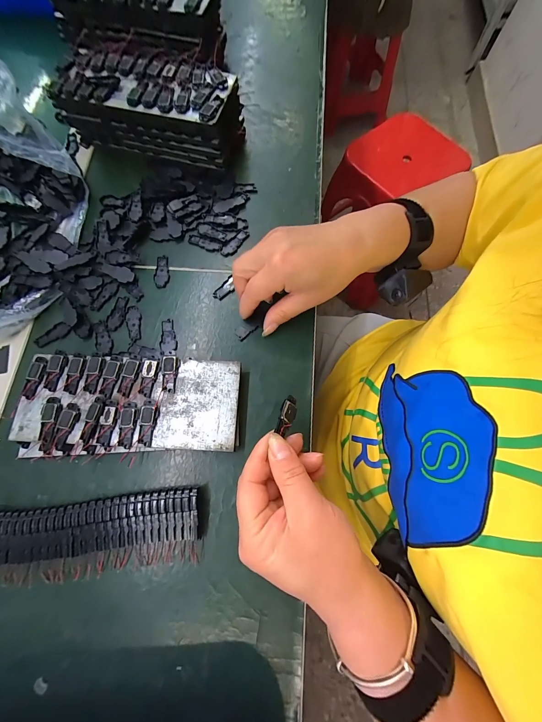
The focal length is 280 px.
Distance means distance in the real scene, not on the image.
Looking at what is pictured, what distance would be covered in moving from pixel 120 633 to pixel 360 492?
23.4 centimetres

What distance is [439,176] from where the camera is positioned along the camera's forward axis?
81.7 cm

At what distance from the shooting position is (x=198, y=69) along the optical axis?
314 millimetres

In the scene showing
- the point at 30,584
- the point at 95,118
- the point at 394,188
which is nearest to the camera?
the point at 30,584

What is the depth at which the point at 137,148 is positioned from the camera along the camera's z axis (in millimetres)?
357

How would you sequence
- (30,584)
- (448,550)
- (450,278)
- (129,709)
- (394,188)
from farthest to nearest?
(394,188) → (450,278) → (30,584) → (129,709) → (448,550)

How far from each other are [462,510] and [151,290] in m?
0.330

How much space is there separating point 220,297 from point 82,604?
0.287 metres

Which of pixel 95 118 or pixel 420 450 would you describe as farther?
pixel 95 118

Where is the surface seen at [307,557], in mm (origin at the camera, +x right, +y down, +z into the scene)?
(21, 114, 162)

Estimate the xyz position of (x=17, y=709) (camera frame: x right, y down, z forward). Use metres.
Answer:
(-0.185, 0.254, 0.205)

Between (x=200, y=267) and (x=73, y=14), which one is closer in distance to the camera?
(x=200, y=267)

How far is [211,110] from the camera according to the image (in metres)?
0.297

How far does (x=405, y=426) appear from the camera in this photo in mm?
235

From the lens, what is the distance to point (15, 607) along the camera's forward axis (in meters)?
0.221

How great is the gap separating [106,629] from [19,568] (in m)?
0.085

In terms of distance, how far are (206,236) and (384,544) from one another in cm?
35.1

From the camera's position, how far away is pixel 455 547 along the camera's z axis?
174 mm

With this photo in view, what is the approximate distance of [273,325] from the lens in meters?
0.273

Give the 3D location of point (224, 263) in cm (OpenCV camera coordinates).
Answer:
(-5.2, -10.8, 31.2)

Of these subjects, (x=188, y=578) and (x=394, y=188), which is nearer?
(x=188, y=578)

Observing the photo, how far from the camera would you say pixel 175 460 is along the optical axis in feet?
0.831

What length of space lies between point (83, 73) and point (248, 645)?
0.587 metres
